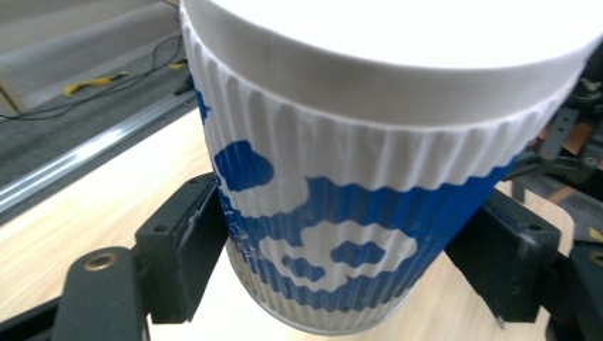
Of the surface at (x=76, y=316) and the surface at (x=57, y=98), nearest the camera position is the surface at (x=76, y=316).
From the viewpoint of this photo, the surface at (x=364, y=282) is 0.07 m away.
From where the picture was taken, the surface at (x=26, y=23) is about 1.21 m away.
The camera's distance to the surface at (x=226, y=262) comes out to 0.37 m.
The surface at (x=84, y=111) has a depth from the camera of 1.37 m.
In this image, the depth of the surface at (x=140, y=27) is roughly 1.72 m.
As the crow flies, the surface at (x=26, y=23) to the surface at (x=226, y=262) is 1.47 m.
